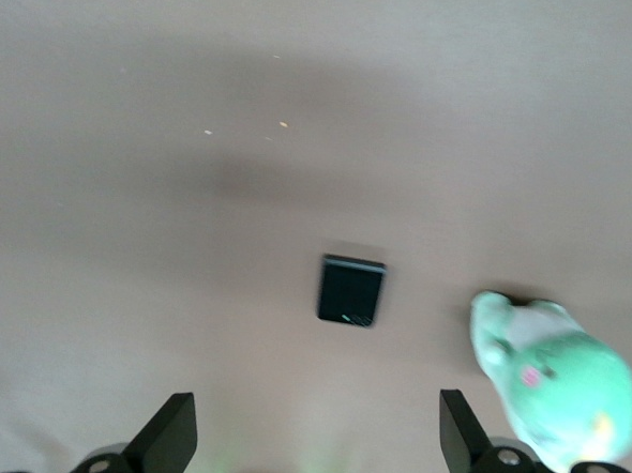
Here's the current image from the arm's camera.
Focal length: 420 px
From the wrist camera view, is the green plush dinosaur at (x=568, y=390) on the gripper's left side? nope
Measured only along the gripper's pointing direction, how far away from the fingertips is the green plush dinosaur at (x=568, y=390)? 154 mm or so.
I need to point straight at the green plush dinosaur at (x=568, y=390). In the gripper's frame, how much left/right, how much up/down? The gripper should go 189 mm right and 72 mm down.
